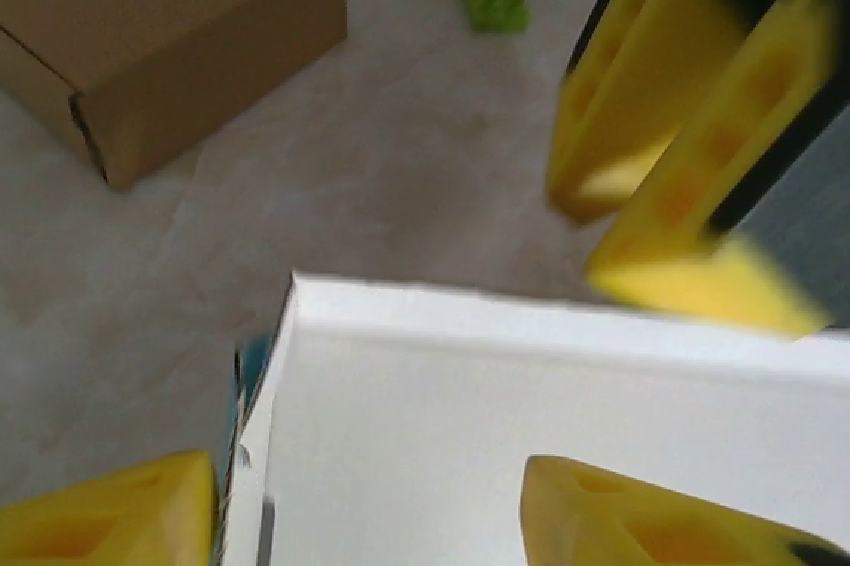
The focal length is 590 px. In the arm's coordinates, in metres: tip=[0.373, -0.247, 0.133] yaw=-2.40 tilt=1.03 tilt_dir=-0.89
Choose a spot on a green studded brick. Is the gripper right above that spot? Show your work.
Green studded brick: at (496, 3)
Where the gripper would land: (333, 561)
Offset right in the picture ≈ 0.079 m
Offset up in the picture ≈ 0.276 m
Picture right, in the arm's axes = (cos(yaw), sin(yaw)) = (cos(-2.40), sin(-2.40)) = (-0.737, -0.675)
Picture up, in the arm's axes = (-sin(yaw), cos(yaw)) = (0.675, -0.737)
Move = offset right * picture right + offset up * picture up = 0.079 * (-0.737, -0.675) + 0.276 * (0.675, -0.737) = (0.128, -0.257) m
Target = tip + move = (0.373, -0.247) + (0.128, -0.257) = (0.501, -0.504) m
Distance to move = sqrt(0.128^2 + (-0.257)^2) = 0.287 m
Lined up (within 0.02 m)? 0.287 >= 0.02, so no
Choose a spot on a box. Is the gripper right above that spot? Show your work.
Box: at (134, 26)
Where the gripper would land: (333, 561)
Offset right in the picture ≈ -0.088 m
Offset up in the picture ≈ 0.184 m
Picture right, in the arm's axes = (cos(yaw), sin(yaw)) = (cos(-2.40), sin(-2.40)) = (-0.737, -0.675)
Picture up, in the arm's axes = (-sin(yaw), cos(yaw)) = (0.675, -0.737)
Move = offset right * picture right + offset up * picture up = -0.088 * (-0.737, -0.675) + 0.184 * (0.675, -0.737) = (0.189, -0.076) m
Target = tip + move = (0.373, -0.247) + (0.189, -0.076) = (0.562, -0.323) m
Distance to move = sqrt(0.189^2 + (-0.076)^2) = 0.204 m
Lined up (within 0.02 m)? 0.204 >= 0.02, so no
